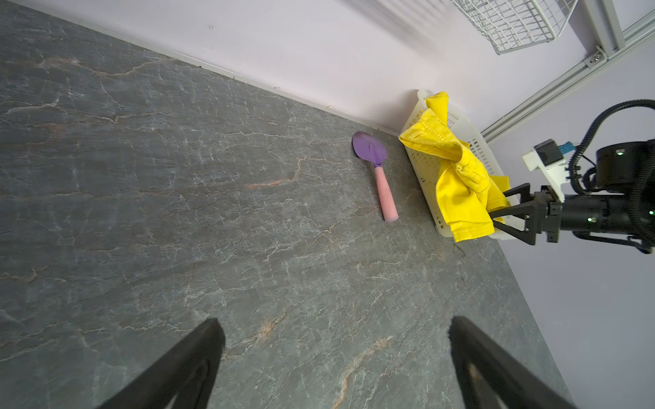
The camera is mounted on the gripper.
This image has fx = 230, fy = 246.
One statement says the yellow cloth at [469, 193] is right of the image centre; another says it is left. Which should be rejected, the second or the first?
the second
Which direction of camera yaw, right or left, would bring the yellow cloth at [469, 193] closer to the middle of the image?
right
